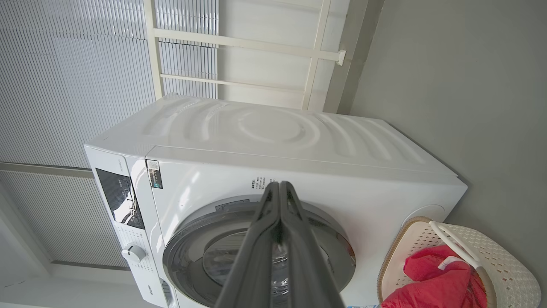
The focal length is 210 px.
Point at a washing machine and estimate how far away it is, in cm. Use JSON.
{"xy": [186, 161], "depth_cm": 40.6}
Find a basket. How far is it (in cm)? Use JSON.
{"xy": [494, 264], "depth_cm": 30.3}
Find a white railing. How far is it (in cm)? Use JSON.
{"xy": [314, 52], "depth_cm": 109.1}
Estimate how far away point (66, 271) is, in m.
1.840
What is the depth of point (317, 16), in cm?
108.6
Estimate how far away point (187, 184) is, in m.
0.430
